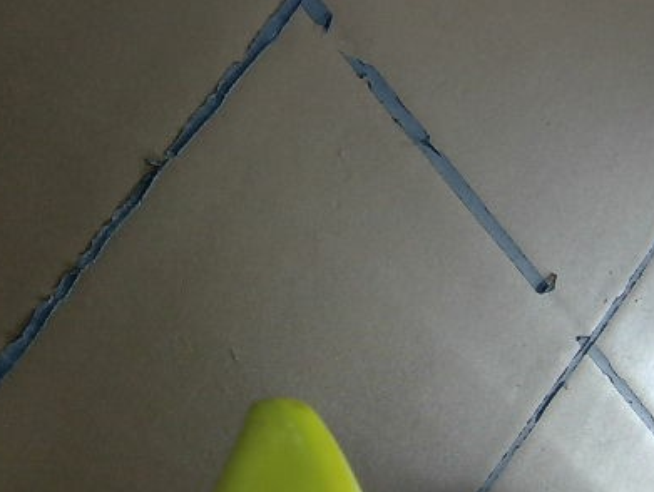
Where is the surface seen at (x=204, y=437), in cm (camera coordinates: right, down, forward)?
(-6.9, 10.8, 43.6)

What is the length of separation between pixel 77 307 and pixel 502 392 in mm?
343

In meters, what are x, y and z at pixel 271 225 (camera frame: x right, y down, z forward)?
(-0.030, -0.011, 0.414)

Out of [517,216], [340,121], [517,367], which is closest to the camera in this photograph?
[340,121]

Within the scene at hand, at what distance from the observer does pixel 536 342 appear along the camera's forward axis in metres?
0.589

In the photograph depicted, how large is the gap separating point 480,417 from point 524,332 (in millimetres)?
71

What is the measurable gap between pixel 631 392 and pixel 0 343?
0.549m

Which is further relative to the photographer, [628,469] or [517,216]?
[628,469]

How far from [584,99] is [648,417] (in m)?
0.348

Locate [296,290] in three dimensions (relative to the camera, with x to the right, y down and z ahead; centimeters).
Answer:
(-1.7, 2.5, 44.0)

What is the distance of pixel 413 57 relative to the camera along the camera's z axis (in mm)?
433

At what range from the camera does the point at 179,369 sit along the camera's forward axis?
41.1cm

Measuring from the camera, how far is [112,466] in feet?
1.333

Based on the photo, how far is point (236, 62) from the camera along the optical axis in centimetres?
37.1

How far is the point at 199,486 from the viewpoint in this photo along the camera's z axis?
0.445m

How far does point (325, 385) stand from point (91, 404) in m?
0.148

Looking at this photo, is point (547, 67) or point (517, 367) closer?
point (547, 67)

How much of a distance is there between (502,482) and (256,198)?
0.355 meters

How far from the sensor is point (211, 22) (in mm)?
357

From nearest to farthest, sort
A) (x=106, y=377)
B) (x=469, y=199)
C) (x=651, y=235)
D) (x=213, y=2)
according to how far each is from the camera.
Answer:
(x=213, y=2), (x=106, y=377), (x=469, y=199), (x=651, y=235)

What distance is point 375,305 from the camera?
0.480 metres

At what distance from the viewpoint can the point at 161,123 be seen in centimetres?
35.9

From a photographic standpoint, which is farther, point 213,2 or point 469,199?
point 469,199
